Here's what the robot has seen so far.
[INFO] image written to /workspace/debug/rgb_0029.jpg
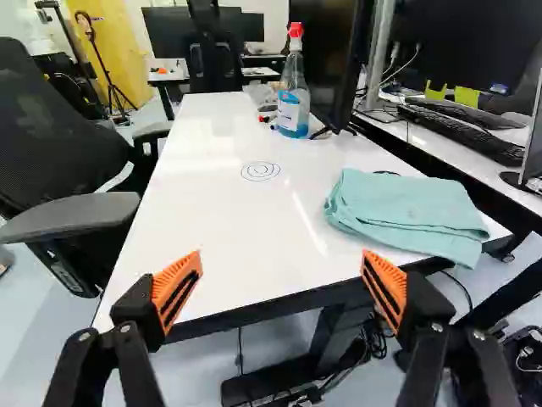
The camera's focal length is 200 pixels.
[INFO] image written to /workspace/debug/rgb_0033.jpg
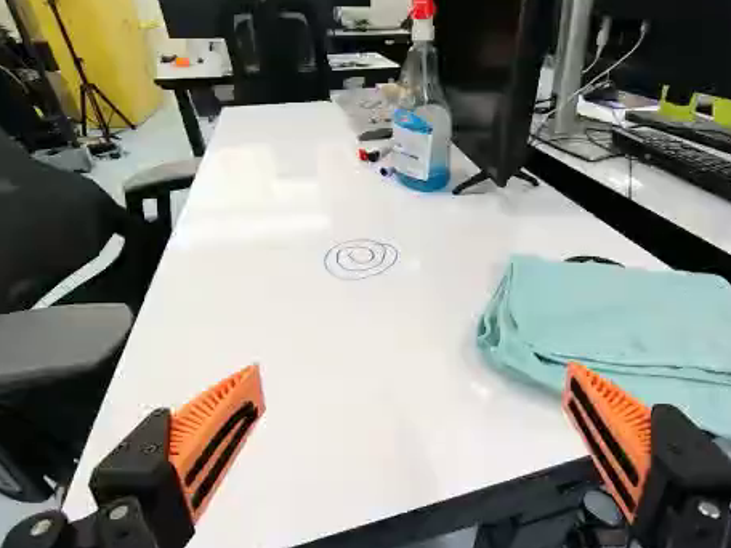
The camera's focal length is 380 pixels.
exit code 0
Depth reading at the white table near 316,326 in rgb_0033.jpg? 0.360 meters
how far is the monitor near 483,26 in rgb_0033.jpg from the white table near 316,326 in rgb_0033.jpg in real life 0.464 meters
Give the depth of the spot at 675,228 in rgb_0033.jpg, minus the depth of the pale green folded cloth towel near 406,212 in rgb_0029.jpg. 0.165 meters
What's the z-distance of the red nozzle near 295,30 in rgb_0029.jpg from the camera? 0.473 meters
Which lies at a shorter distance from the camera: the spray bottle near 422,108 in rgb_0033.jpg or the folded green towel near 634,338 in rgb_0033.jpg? The folded green towel
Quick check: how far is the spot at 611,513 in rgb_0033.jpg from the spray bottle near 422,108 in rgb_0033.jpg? 1.017 meters
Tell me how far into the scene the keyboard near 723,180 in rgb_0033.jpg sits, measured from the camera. 0.550 meters
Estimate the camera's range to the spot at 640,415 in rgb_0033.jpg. 0.123 meters
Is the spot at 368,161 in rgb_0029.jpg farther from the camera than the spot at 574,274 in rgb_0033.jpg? Yes
